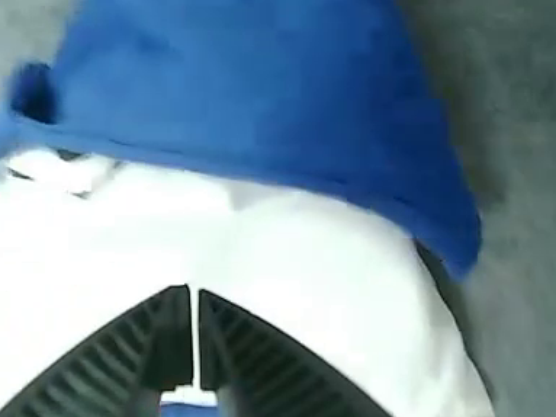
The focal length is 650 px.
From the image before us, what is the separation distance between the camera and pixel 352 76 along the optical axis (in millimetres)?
208

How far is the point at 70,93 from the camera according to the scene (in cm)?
21.6

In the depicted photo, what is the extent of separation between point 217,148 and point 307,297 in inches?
2.70

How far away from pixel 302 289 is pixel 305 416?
13.7 centimetres

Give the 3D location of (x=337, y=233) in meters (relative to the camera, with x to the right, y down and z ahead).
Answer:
(0.021, 0.009, 0.230)

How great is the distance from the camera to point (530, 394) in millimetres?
260

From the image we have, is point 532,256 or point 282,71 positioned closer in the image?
point 282,71

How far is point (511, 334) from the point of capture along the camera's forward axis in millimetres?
261

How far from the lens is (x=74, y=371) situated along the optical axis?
10.1 cm

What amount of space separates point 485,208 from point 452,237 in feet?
0.184

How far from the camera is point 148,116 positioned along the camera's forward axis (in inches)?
8.01

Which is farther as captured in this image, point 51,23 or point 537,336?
point 51,23

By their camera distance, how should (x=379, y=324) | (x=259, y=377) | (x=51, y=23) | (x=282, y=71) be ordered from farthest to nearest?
(x=51, y=23) > (x=379, y=324) > (x=282, y=71) > (x=259, y=377)

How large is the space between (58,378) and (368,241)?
0.146 metres

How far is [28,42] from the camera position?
0.303 meters

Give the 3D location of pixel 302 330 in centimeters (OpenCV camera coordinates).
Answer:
(0.9, 4.3, 23.6)

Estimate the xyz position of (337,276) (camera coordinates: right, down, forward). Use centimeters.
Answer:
(2.1, 2.4, 23.2)

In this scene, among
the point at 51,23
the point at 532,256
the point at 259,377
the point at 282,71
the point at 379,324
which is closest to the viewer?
the point at 259,377

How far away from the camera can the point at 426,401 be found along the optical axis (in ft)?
0.795

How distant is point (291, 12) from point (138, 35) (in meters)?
0.051

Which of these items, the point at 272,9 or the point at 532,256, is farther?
the point at 532,256

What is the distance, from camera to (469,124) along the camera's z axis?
26.0 cm

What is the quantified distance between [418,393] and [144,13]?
16.3cm
